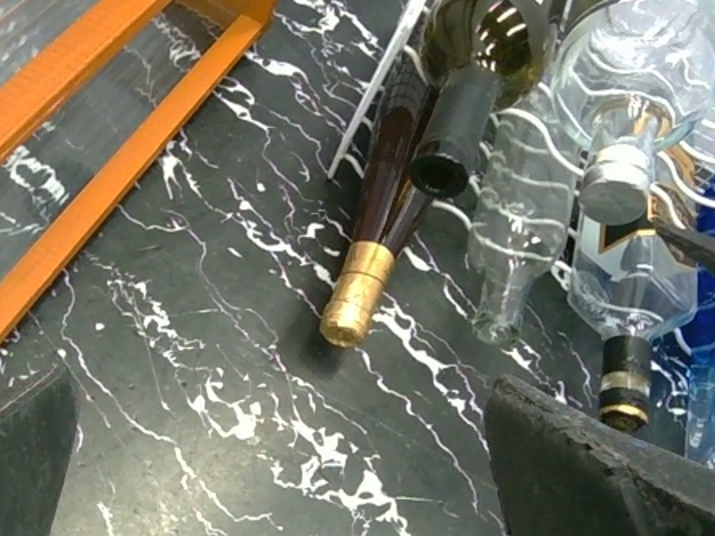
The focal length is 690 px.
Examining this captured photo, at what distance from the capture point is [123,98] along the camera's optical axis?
1.579ft

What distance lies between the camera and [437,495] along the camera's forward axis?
1.371 ft

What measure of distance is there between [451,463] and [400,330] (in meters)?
0.092

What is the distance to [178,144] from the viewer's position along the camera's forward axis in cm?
47.9

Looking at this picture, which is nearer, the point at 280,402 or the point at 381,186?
the point at 280,402

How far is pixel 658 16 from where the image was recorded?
0.415m

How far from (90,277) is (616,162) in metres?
0.300

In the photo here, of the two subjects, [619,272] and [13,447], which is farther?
[619,272]

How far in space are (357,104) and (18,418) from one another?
18.91 inches

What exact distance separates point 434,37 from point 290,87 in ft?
0.598

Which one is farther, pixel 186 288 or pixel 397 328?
pixel 397 328

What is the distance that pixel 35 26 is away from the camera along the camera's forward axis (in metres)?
0.296

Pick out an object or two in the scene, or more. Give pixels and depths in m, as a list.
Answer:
- brown wine bottle (391, 189): 0.459 m

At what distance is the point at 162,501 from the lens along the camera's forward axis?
1.166 ft

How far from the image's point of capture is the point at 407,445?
427 mm

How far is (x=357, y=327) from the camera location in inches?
16.01

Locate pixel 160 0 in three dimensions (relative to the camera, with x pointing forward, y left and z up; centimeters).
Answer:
(32.0, 9.2, 12.4)

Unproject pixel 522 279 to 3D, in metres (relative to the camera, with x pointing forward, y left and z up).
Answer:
(0.466, -0.106, -0.008)
